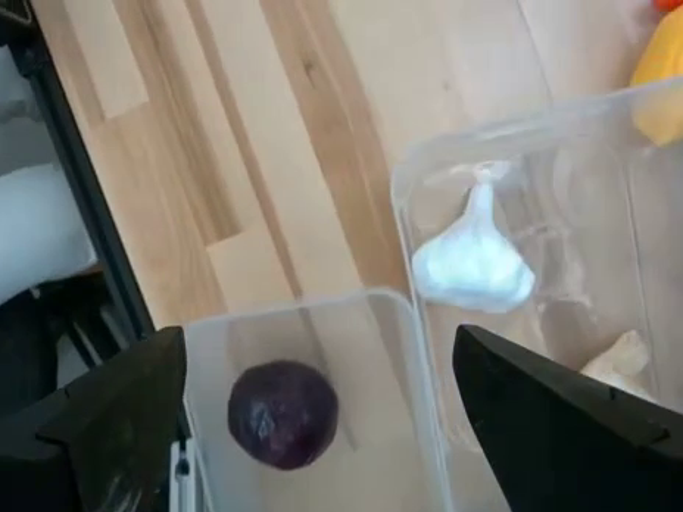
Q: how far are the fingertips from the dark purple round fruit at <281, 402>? 16.8 centimetres
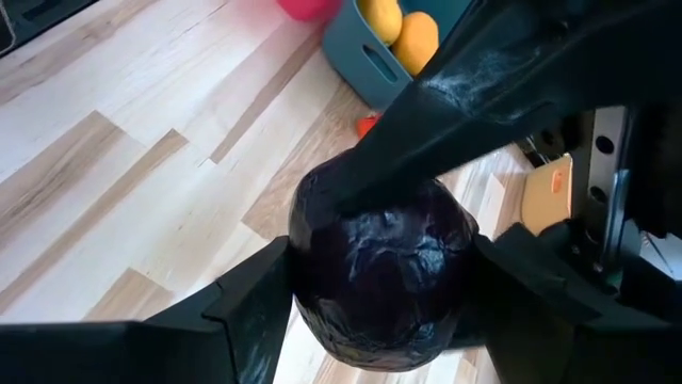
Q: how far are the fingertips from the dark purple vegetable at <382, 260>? 2.5 centimetres
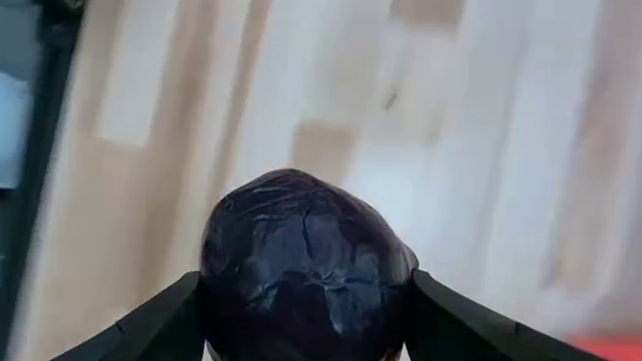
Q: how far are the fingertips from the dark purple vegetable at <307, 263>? 2.6 centimetres
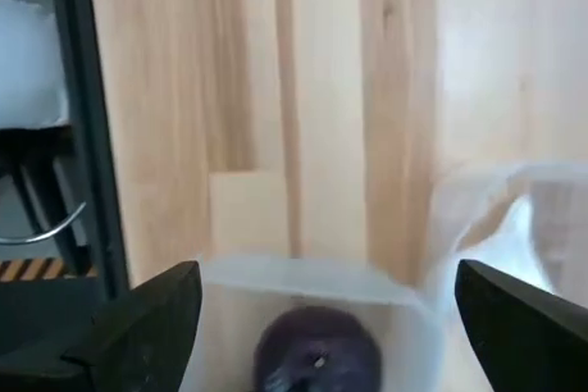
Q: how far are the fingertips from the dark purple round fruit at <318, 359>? 10.5 centimetres
